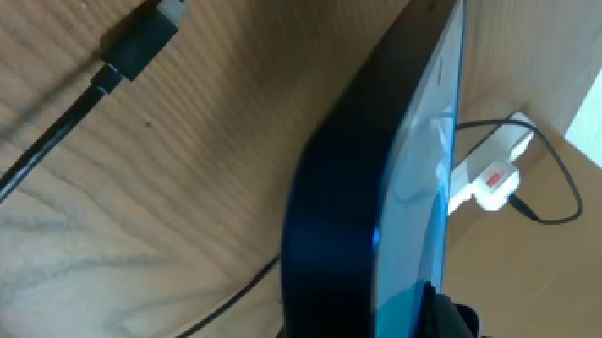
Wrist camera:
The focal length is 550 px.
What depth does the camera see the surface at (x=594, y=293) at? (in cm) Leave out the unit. 89.7
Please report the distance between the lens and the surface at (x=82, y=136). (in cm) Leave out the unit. 19.8
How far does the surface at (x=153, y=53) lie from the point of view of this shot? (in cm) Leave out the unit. 17.5
